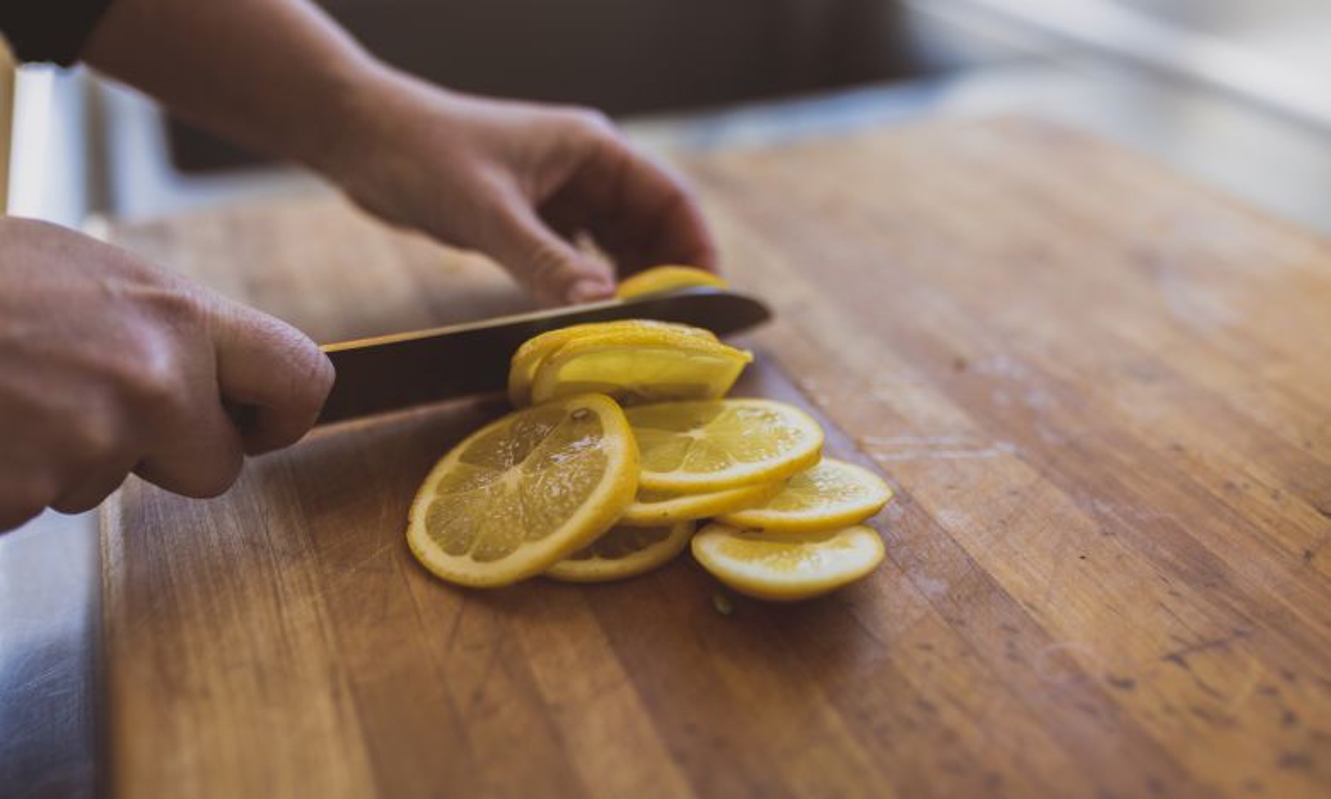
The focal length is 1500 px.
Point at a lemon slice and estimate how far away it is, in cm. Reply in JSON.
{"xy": [524, 492], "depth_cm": 37.9}
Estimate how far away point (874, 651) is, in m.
0.360
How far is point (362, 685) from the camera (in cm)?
34.9
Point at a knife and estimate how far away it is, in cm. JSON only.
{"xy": [495, 349], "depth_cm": 42.3}
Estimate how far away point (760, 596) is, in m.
0.363
